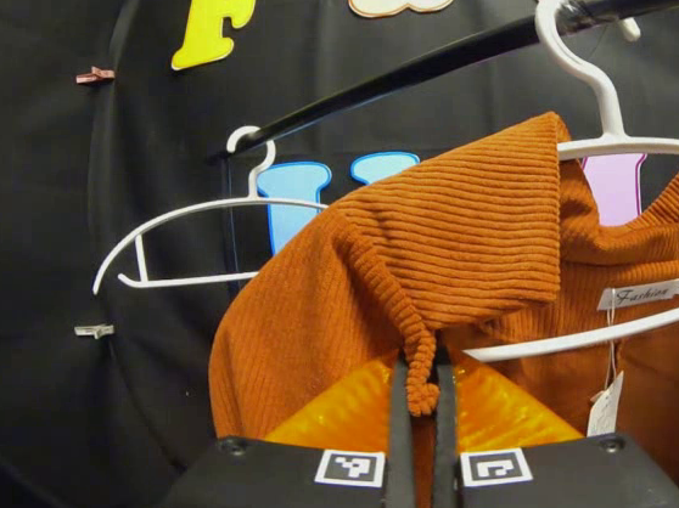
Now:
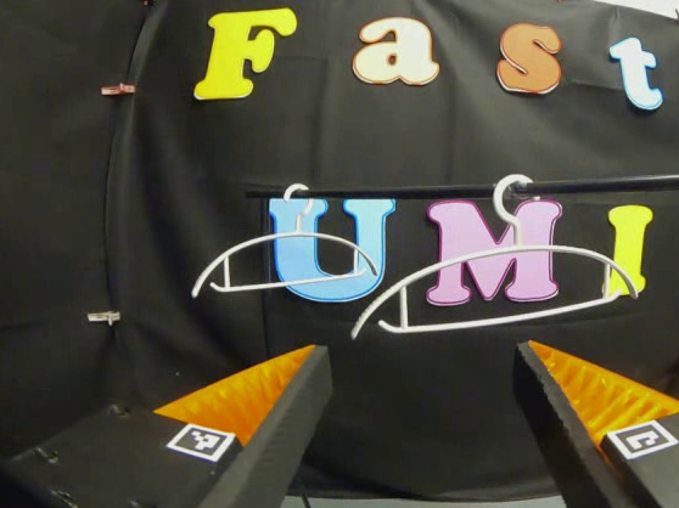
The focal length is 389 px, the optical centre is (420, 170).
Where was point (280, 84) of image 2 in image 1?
[265, 36]
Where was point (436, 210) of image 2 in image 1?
hidden
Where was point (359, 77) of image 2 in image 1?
[358, 12]
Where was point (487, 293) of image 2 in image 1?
hidden
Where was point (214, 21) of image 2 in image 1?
out of view
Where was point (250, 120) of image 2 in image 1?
[233, 83]
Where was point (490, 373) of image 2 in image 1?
hidden
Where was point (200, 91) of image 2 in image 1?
[177, 61]
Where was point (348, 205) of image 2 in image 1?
[356, 169]
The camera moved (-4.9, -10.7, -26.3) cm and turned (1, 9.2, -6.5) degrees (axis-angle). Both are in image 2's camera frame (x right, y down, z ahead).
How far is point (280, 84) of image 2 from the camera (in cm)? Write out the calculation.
Match in image 1: (265, 36)
Lens distortion: too large to triangulate
Estimated depth ≈ 98.9 cm
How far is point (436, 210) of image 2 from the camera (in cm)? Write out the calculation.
Match in image 1: hidden, so can't triangulate
Estimated depth ≈ 95.6 cm
